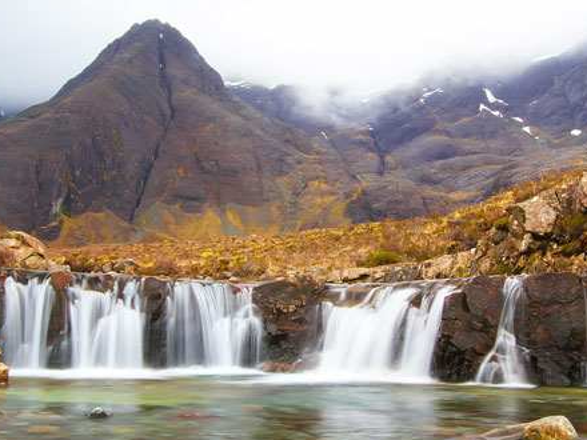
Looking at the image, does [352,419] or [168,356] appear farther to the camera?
[168,356]

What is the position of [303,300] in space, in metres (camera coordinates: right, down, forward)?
(0.42, 3.28, 21.43)

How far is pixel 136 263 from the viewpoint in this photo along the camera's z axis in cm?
3613

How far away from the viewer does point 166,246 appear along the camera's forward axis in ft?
186

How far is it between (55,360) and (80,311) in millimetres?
1893

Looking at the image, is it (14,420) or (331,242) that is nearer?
(14,420)

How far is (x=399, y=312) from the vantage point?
19.2 m

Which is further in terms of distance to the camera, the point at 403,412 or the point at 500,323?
the point at 500,323

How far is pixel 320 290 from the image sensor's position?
21854 mm

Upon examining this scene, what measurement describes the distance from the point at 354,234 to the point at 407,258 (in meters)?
14.5

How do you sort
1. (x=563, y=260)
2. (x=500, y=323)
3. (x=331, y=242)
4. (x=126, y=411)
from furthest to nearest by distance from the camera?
(x=331, y=242), (x=563, y=260), (x=500, y=323), (x=126, y=411)

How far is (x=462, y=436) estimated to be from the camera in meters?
8.38

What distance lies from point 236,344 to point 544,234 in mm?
13006

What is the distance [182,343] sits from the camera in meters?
21.3

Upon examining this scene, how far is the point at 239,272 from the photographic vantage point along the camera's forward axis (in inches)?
1381

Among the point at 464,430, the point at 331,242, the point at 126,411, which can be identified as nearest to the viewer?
the point at 464,430

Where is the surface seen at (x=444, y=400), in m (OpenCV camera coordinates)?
(3.67, 4.38, 12.64)

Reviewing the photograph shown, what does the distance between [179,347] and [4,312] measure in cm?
627

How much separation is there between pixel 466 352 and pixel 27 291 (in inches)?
592

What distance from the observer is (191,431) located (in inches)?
354

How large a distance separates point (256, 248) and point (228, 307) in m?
24.6

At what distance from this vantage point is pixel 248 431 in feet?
29.7

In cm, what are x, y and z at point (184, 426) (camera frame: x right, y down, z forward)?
(-191, 365, 944)
